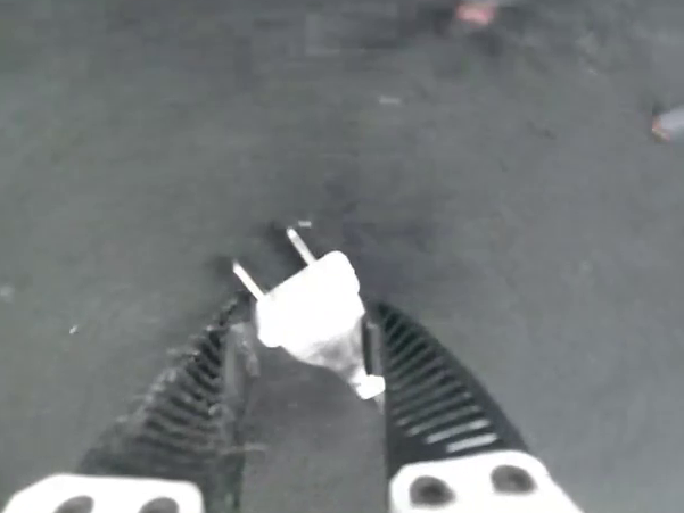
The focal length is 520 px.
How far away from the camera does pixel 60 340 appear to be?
11.4 centimetres

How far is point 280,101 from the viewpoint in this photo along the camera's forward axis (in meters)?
0.100

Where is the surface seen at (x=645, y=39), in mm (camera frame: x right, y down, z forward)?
(65, -46, 111)

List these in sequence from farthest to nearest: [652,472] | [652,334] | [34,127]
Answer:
1. [652,472]
2. [652,334]
3. [34,127]

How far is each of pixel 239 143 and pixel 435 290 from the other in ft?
0.199

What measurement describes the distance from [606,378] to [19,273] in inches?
6.31

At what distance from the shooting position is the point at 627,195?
0.425 ft

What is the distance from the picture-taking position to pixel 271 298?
4.59 inches

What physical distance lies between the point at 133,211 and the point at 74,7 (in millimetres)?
37

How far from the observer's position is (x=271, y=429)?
14.0 centimetres

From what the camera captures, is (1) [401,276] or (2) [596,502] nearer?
(1) [401,276]

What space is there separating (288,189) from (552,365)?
0.318 feet

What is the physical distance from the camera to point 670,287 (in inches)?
5.83

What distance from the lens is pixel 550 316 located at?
143 millimetres

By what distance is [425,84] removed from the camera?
10.5 cm

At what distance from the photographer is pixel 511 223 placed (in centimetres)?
12.6

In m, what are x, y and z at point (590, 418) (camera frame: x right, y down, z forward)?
(0.079, 0.052, 0.168)

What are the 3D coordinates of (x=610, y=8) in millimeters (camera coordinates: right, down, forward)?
(55, -51, 106)

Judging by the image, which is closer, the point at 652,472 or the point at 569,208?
the point at 569,208

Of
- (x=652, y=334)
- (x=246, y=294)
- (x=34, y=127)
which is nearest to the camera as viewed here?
(x=34, y=127)

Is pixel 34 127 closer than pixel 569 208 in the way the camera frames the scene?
Yes

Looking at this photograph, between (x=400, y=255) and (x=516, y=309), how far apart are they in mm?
39

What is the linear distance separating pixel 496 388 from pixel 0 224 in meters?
0.131
